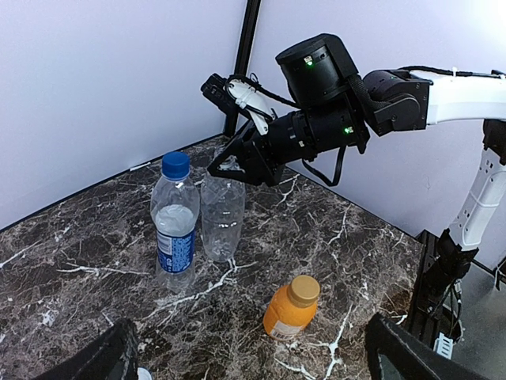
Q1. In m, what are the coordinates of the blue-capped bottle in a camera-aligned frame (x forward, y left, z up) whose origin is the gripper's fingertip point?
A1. (0.207, 0.083, 0.047)

